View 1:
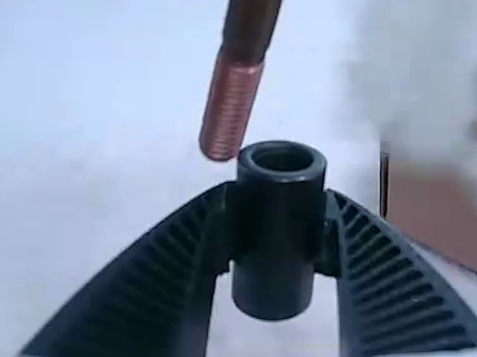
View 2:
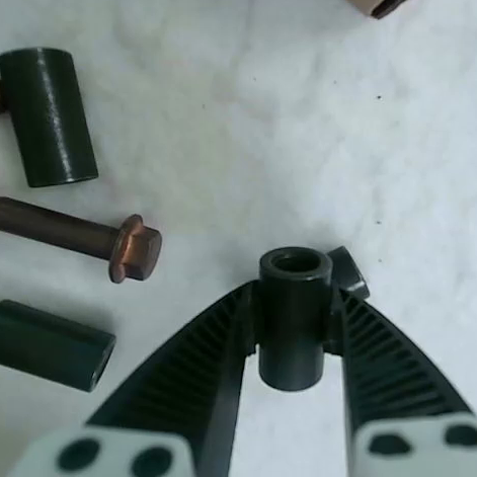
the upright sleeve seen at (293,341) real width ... 1.8 centimeters
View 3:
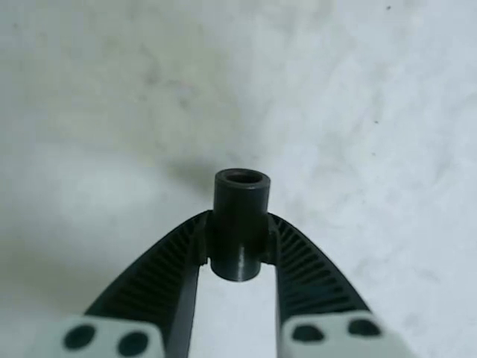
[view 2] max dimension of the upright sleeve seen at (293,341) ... 4.0 centimeters
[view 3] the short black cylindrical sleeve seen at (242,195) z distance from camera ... 11.2 centimeters
